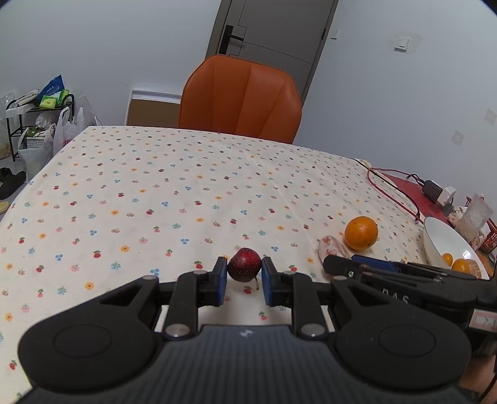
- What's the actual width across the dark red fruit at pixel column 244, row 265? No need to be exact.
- The dark red fruit at pixel column 244, row 265: about 19 mm.
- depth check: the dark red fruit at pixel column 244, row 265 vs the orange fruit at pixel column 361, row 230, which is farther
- the orange fruit
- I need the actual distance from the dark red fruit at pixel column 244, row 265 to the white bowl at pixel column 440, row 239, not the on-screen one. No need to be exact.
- Around 425 mm, point to point.
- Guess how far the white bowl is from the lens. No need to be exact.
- 329 mm or so.
